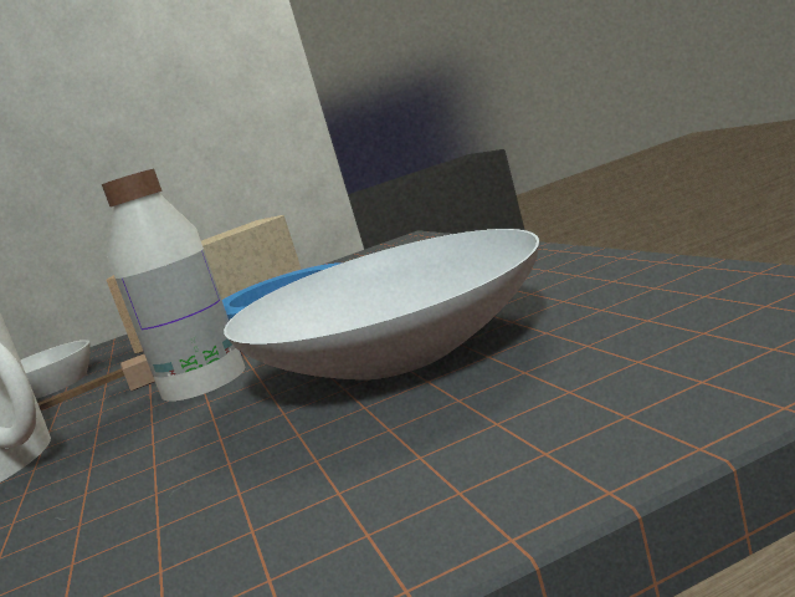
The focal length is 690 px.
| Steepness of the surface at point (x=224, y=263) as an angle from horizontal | 90 deg |
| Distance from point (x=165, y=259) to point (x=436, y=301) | 15.1 centimetres |
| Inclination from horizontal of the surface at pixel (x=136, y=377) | 90 deg |
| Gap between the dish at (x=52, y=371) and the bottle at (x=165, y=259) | 11.8 centimetres |
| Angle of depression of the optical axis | 14 deg |
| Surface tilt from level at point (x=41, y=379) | 66 deg |
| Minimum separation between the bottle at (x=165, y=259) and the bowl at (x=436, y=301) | 2.3 centimetres |
